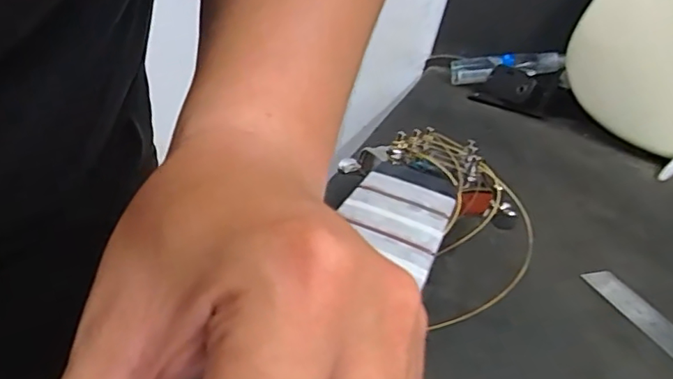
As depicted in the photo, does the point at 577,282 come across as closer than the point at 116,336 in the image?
No

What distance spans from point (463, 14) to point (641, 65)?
0.673 feet

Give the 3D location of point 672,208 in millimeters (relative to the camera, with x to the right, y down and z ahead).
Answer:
(293, 18, 560)

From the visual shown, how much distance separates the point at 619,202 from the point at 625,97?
161 mm

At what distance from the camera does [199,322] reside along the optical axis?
10.9 cm

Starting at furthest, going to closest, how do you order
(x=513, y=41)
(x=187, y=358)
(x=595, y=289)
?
1. (x=513, y=41)
2. (x=595, y=289)
3. (x=187, y=358)

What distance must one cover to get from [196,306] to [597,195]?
1.668 feet

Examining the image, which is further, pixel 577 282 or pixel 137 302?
pixel 577 282

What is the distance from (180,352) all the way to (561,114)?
0.634m

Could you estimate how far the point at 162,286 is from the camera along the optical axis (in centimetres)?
11.7

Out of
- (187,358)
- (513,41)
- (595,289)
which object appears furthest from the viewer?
(513,41)

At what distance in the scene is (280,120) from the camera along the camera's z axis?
0.178 meters

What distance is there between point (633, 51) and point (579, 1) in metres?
0.074

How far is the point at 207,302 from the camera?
0.351ft

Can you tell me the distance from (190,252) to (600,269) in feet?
1.295

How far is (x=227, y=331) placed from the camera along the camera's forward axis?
0.101 meters

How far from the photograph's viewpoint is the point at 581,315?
0.407m

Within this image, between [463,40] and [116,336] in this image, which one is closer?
[116,336]

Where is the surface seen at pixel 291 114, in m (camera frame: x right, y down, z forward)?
(-0.017, -0.025, 0.184)

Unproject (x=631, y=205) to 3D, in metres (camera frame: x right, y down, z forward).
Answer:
(0.246, 0.015, 0.530)

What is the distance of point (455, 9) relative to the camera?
73.5 centimetres

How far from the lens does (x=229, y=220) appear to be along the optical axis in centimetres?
11.5

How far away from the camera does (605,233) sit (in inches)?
19.29
